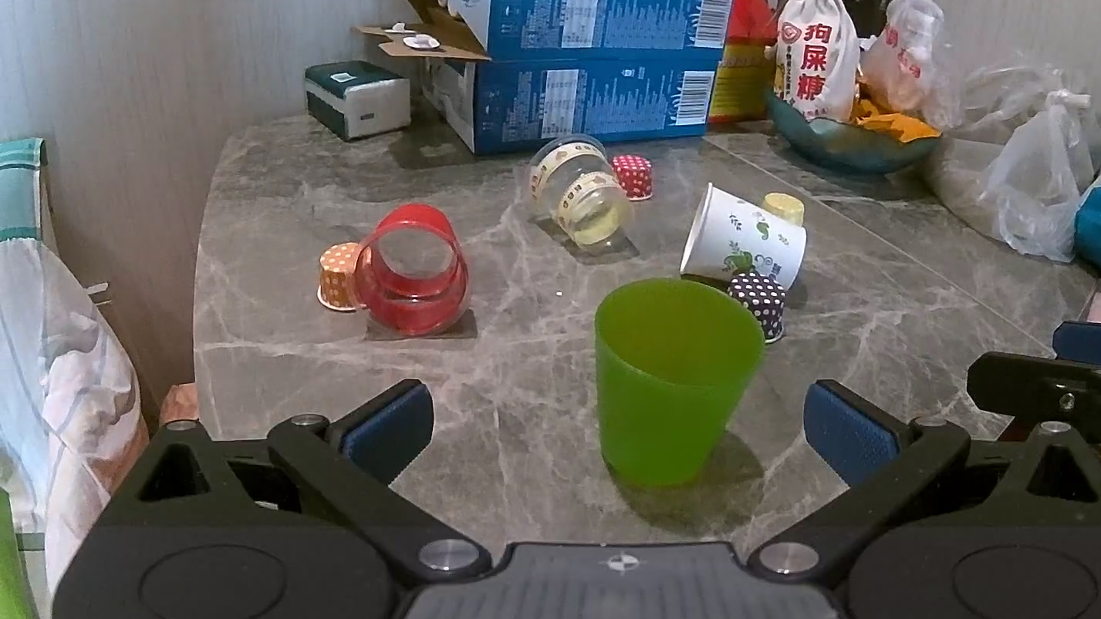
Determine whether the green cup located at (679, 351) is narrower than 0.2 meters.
Yes
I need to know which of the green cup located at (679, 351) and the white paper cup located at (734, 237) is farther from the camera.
The white paper cup
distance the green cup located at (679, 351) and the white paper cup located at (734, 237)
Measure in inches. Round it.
6 inches
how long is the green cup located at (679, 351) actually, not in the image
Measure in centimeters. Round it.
10 centimeters
